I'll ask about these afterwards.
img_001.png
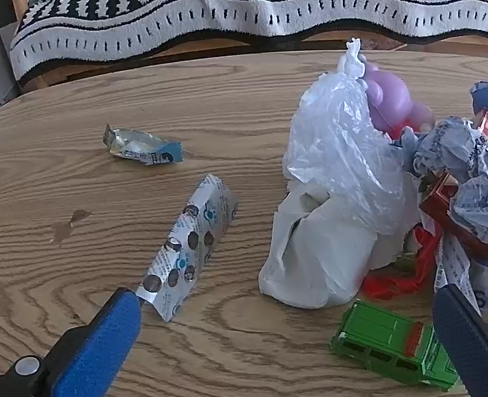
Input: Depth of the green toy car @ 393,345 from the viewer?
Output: 165mm.
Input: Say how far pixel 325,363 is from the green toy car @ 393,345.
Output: 43mm.
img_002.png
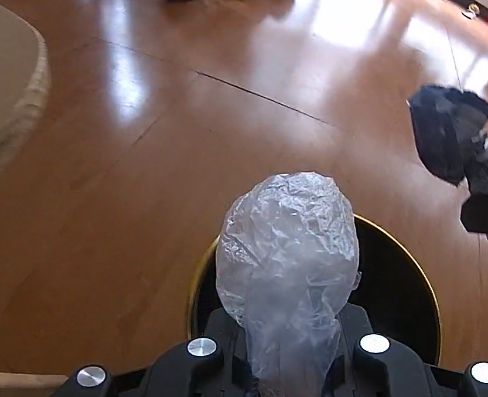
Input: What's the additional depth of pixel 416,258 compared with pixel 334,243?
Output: 579mm.
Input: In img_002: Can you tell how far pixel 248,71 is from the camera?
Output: 959mm.
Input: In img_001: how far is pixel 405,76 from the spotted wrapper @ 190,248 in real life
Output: 345mm.
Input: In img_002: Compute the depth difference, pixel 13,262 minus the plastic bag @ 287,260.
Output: 438mm.
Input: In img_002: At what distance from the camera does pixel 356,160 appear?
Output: 810mm.
